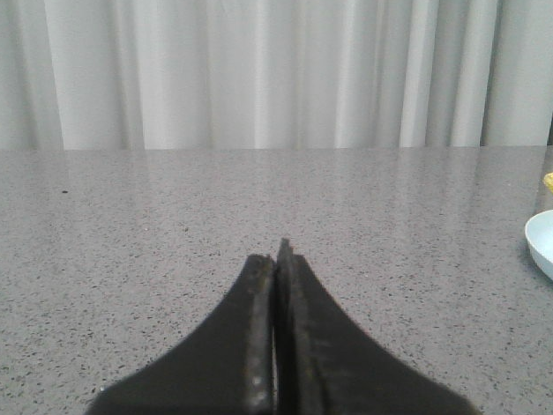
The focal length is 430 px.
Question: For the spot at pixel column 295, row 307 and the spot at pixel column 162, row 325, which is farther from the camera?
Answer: Farther: the spot at pixel column 162, row 325

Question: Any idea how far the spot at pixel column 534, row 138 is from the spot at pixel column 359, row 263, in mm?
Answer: Around 547 mm.

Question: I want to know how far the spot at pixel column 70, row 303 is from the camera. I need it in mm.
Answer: It's 299 mm away.

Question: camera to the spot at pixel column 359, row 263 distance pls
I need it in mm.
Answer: I'd say 347 mm.

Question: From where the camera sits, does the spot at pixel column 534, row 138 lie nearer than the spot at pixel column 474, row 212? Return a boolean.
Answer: false

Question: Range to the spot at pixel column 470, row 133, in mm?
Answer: Roughly 720 mm from the viewpoint.

